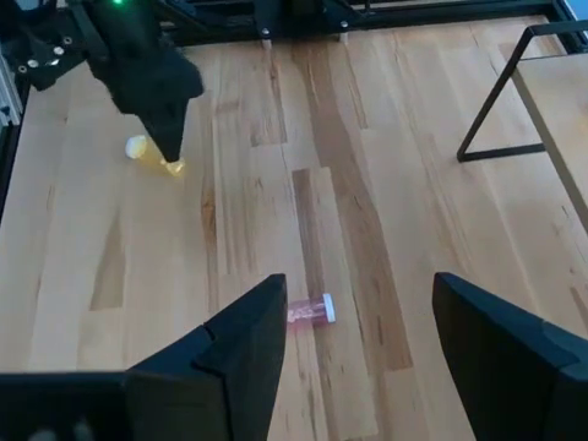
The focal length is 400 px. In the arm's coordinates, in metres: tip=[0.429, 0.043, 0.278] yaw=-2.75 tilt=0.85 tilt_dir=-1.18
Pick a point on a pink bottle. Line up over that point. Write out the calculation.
Pink bottle: pixel (310, 311)
Going straight down, the gripper lands at: (338, 388)
Offset right in the picture ~ -0.027 m
Offset up in the picture ~ 0.068 m
Picture right, in the arm's axes = (cos(yaw), sin(yaw)) = (cos(-2.75), sin(-2.75)) = (-0.924, -0.382)
Picture up, in the arm's axes = (-sin(yaw), cos(yaw)) = (0.382, -0.924)
Move = offset right * picture right + offset up * picture up = -0.027 * (-0.924, -0.382) + 0.068 * (0.382, -0.924) = (0.051, -0.053) m
Goal = tip + move = (0.429, 0.043) + (0.051, -0.053) = (0.480, -0.010) m
Distance to move = sqrt(0.051**2 + (-0.053)**2) = 0.074 m
Lined up already (within 0.02 m)? 0.074 >= 0.02, so no
